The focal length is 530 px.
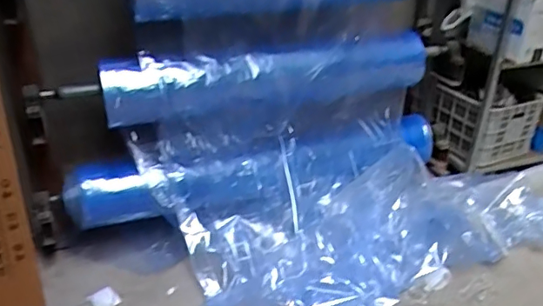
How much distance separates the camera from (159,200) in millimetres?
1943

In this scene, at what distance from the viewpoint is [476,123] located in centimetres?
234.2

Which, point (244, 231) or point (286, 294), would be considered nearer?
point (286, 294)

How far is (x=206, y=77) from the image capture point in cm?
181.7

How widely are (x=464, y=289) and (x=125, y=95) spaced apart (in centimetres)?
137.5

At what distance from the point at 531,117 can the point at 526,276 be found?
82.0cm

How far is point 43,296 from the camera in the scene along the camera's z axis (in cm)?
174.8

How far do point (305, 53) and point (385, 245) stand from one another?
787mm

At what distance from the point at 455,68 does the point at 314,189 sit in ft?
2.667

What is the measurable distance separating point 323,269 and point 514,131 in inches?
51.17

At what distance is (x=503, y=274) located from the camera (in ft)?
6.547

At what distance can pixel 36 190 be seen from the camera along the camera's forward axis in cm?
193.0

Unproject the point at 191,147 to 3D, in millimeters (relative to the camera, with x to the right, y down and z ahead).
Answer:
(-304, -22, 2011)

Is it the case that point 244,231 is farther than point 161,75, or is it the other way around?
point 244,231

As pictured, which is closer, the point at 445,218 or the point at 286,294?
the point at 286,294

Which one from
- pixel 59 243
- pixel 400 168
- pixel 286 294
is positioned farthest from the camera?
pixel 400 168

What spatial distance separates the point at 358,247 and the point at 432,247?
31.0 cm

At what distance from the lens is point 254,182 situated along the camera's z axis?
2.025 meters

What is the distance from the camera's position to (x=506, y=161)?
2.520 meters

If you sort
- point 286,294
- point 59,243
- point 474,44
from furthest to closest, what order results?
point 474,44 → point 59,243 → point 286,294

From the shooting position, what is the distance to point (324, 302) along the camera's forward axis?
163.0 cm

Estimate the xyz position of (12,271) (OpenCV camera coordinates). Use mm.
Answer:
(-828, 380, 1684)

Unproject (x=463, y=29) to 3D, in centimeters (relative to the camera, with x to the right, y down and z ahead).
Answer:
(86.8, -55.7, 238.0)
